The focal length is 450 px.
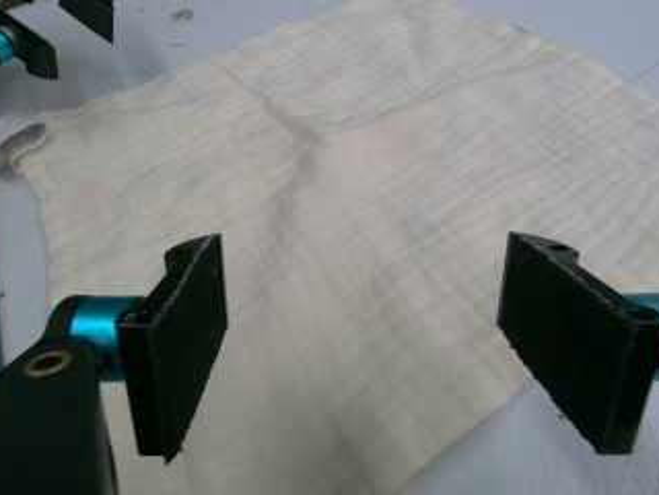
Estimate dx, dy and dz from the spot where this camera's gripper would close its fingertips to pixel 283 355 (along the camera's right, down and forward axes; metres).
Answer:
(-0.022, 0.032, 0.048)

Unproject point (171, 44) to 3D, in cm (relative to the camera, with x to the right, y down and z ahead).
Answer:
(-12.2, -15.7, 34.1)

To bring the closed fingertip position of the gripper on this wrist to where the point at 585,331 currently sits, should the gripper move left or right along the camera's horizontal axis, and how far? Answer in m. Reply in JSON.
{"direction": "right", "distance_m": 0.038}

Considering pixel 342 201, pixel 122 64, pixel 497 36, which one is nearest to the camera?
pixel 342 201

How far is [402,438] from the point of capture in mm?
137

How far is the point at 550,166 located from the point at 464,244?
0.06 metres

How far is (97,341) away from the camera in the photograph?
0.231 feet

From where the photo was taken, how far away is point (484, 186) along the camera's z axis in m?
0.20

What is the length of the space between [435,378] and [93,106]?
0.28 metres

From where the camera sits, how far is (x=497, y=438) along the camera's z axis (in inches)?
5.27

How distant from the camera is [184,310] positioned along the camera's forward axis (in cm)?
8.0

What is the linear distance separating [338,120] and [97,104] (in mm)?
172

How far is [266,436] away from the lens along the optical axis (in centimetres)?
14.3

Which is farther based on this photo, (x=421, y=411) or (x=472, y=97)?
(x=472, y=97)

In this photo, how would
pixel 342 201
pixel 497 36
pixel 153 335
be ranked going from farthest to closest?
1. pixel 497 36
2. pixel 342 201
3. pixel 153 335

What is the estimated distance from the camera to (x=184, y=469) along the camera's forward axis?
0.457 feet

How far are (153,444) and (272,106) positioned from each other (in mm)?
227

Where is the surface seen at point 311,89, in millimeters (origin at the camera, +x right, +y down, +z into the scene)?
(-11, -96, 271)

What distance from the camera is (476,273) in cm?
17.2

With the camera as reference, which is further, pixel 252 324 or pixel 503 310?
pixel 252 324

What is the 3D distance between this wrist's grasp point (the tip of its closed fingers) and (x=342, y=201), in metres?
0.10

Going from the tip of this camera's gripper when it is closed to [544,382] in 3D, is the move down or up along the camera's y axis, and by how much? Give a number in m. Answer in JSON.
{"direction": "down", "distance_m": 0.020}

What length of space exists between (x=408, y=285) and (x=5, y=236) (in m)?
0.21

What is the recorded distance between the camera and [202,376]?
86 mm

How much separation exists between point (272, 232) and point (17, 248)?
0.13 m

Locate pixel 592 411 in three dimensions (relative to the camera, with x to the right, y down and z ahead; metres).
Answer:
(0.044, 0.027, 0.075)
